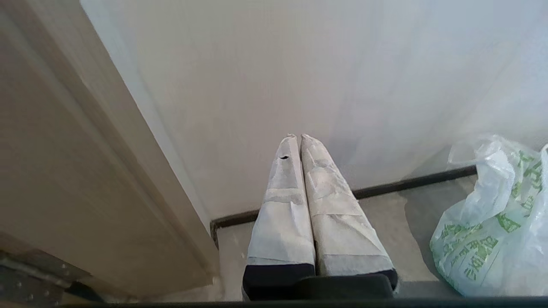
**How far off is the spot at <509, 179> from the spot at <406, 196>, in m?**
My estimate is 0.314 m.

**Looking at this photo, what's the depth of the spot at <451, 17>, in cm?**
42.8 cm from the camera.

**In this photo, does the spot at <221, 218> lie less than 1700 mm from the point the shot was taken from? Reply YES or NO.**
YES

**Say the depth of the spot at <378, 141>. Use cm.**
Its depth is about 64.5 cm.

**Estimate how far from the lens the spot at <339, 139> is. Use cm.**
It's 60.8 cm away.

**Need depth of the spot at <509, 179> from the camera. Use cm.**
Depth: 55.1 cm.

